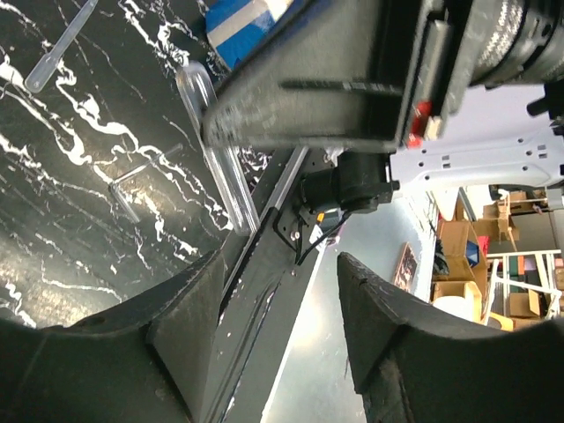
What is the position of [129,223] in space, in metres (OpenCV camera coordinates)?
(-0.149, 0.008, 0.332)

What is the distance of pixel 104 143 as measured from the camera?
0.324 m

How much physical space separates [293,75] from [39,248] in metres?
0.258

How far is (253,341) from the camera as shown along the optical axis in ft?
1.395

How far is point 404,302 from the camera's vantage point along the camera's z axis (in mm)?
89

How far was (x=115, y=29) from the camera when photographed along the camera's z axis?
0.350 meters

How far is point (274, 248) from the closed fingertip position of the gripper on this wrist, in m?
0.331

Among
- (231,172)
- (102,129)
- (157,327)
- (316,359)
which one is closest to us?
(157,327)

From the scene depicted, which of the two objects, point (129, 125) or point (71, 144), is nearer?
point (71, 144)

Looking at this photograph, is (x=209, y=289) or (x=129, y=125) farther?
(x=129, y=125)

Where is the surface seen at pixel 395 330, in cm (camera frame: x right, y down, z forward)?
(2.4, 2.5, 7.3)

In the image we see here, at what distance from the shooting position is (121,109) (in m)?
0.342

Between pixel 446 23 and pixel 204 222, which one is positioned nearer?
pixel 446 23

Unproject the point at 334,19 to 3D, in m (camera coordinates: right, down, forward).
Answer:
(0.019, -0.071, 0.125)

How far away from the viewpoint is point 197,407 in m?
0.109

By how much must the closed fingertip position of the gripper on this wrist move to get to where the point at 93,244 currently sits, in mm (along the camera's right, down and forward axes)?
(-167, 7, 155)

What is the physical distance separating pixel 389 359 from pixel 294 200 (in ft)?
1.452

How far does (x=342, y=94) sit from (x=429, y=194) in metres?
0.994

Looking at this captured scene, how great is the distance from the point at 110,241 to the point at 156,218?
52mm

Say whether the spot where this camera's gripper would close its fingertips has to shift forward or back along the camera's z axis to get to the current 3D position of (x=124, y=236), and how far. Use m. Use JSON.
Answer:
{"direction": "forward", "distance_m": 0.178}

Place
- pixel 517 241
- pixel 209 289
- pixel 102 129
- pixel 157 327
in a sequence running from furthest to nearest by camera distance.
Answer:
1. pixel 517 241
2. pixel 102 129
3. pixel 209 289
4. pixel 157 327

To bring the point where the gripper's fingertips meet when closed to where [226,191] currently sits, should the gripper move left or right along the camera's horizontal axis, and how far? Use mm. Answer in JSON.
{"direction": "left", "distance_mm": 23}

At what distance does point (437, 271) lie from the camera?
251.2 cm

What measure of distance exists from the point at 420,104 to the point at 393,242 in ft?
2.220

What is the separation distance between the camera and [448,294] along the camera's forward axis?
253.1cm

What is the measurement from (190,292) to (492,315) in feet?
10.040

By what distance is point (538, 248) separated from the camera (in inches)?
128.29
